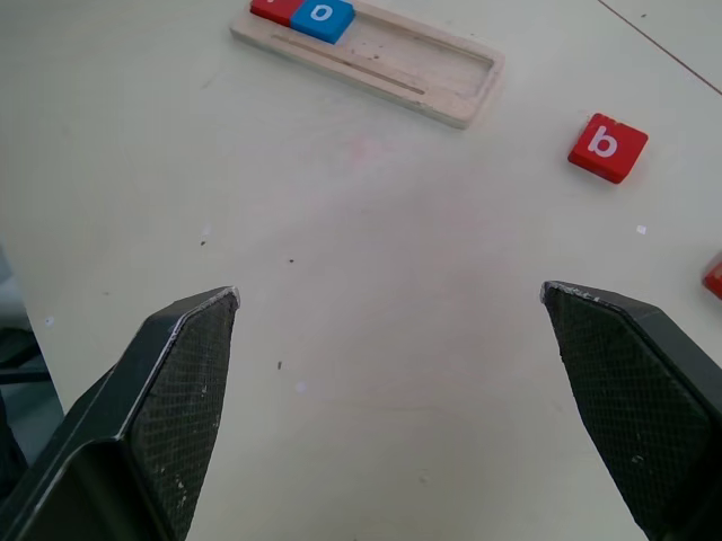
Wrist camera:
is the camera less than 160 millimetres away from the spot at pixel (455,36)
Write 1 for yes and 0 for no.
0
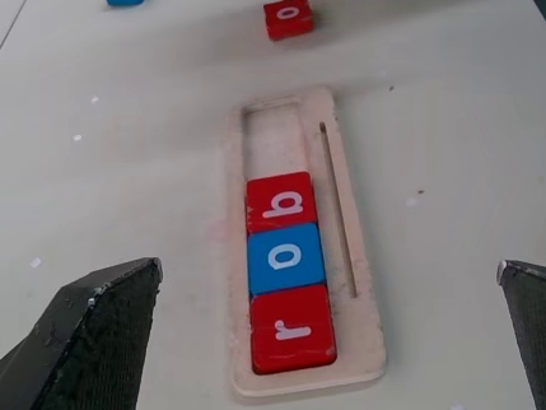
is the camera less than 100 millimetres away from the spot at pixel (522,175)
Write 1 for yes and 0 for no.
0
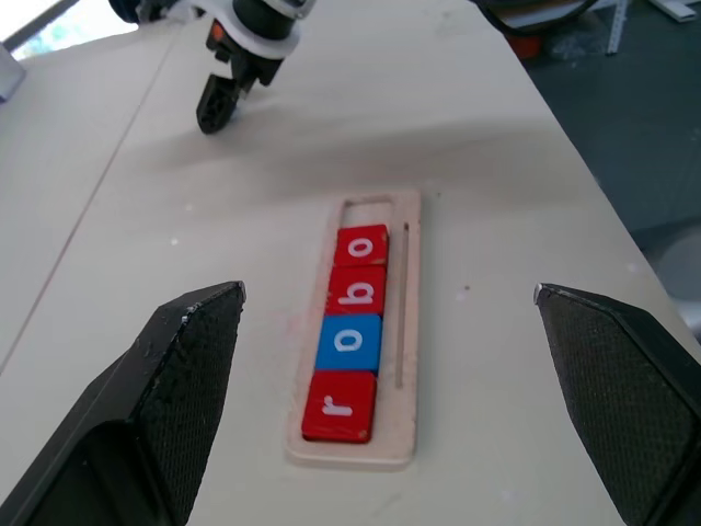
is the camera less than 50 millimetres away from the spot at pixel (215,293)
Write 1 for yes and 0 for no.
0
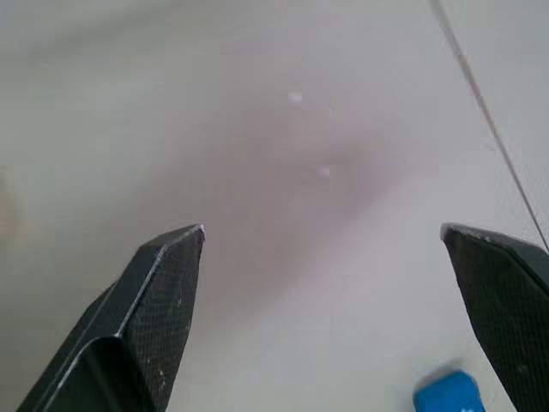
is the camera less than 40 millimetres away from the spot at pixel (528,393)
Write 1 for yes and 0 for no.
0
